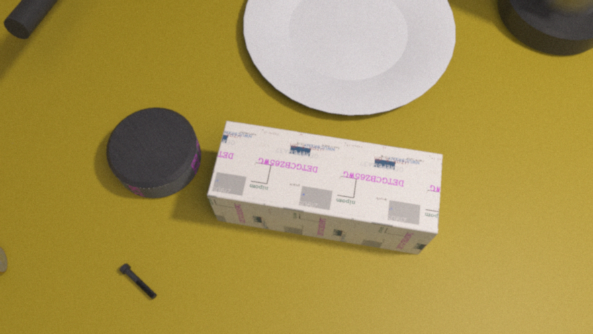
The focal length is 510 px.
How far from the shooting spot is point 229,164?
43.1 cm

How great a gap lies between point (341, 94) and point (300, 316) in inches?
8.92

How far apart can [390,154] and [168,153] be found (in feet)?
0.667

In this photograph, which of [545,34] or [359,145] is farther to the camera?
[545,34]

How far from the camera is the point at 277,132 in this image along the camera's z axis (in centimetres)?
44.3

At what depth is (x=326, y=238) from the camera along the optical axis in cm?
47.5

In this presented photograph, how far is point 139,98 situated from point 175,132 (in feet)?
0.281

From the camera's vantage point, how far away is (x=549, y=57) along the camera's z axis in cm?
56.2

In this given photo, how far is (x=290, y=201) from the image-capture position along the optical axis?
417mm

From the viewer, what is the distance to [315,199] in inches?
16.46

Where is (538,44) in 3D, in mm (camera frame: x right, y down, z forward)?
(264, -133, 554)

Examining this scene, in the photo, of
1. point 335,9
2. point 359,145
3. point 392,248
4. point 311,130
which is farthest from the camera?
point 335,9

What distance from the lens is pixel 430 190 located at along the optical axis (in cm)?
42.2

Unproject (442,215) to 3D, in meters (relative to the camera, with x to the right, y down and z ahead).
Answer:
(0.140, 0.047, 0.487)

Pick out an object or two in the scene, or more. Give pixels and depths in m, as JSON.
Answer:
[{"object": "can", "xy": [153, 152], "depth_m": 0.472}, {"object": "bolt", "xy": [137, 280], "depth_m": 0.452}, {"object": "box", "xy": [327, 187], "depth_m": 0.423}]

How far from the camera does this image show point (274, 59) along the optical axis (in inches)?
21.38

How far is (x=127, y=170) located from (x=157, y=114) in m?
0.063

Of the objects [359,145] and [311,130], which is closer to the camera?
[359,145]
